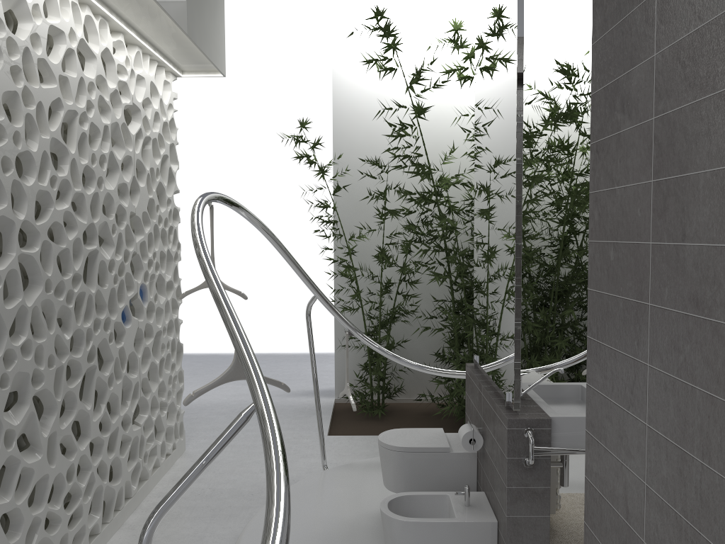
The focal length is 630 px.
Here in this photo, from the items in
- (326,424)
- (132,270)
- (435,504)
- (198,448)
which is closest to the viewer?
(435,504)

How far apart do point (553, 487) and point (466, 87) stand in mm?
4550

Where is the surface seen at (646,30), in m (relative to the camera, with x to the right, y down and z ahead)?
(0.62, -0.53, 1.38)

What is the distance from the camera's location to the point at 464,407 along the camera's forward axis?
5909 millimetres

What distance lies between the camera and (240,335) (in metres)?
2.34

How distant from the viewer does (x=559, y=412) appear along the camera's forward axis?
3197 mm

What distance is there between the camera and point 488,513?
10.1 ft

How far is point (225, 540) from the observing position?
148 inches

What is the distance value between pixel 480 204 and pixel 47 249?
91.8 inches

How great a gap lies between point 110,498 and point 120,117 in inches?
93.0

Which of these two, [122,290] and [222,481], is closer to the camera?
[122,290]

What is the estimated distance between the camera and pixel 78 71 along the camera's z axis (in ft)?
11.1

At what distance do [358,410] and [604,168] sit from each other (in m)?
5.38

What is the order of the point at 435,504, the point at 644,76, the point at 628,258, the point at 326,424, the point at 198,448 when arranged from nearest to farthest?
1. the point at 644,76
2. the point at 628,258
3. the point at 435,504
4. the point at 198,448
5. the point at 326,424

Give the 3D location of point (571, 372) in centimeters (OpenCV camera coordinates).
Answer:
(212, 102, 637)

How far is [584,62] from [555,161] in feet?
5.93

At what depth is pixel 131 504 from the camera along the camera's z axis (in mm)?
4114

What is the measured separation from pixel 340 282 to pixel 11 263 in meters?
4.35

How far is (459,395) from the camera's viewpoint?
586 cm

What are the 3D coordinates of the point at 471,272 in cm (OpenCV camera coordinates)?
(105, 0, 606)

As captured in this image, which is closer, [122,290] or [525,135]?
[122,290]

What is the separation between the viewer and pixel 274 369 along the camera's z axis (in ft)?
27.9

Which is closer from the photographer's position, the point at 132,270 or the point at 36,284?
the point at 36,284
